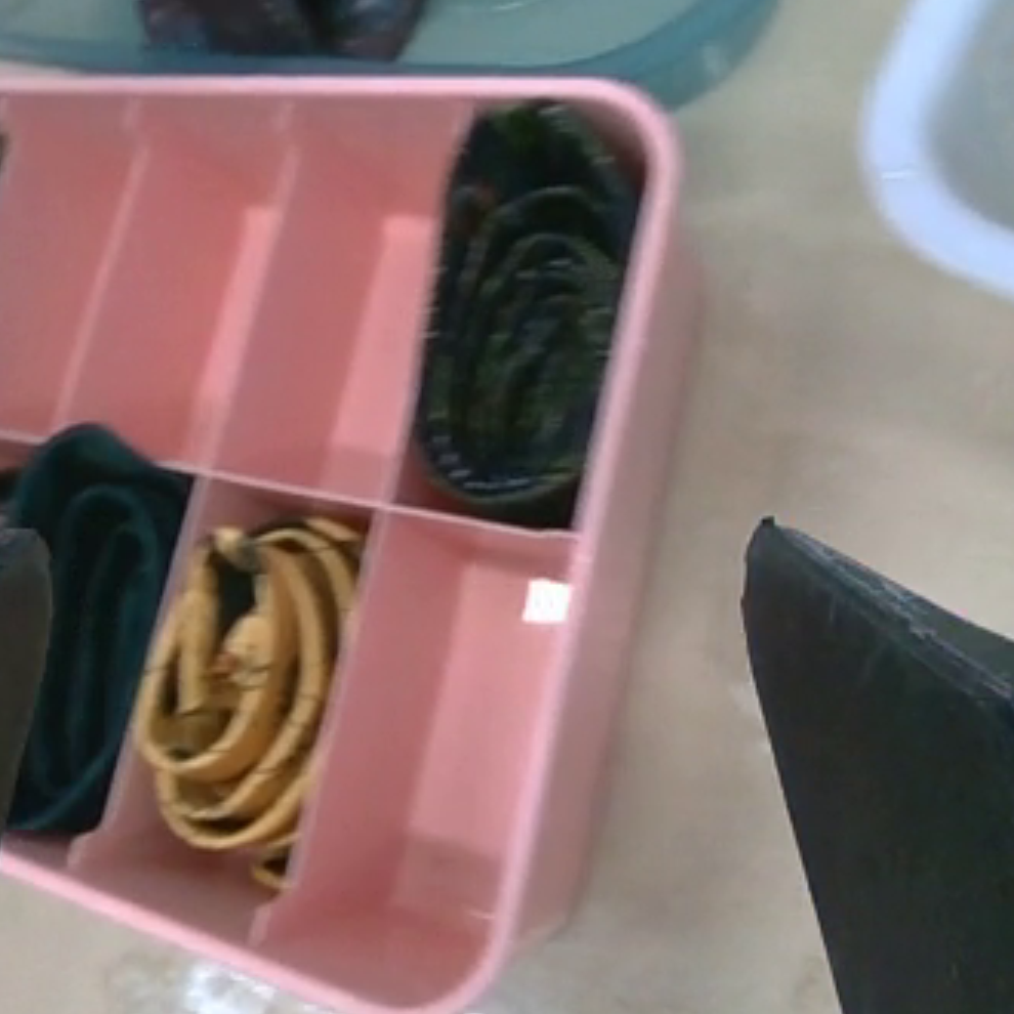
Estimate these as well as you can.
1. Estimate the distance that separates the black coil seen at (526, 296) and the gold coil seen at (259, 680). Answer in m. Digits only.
0.123
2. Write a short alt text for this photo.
Gripper fingers over a pink compartment box holding rolled-up cloth items.
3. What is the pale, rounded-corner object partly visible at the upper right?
It looks like part of a whitish plastic container or lid.
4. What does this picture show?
A pink divided organizer with rolled fabric items in some of its compartments sits on a beige surface, with dark gripper fingers at the edges of the view and parts of other containers nearby.
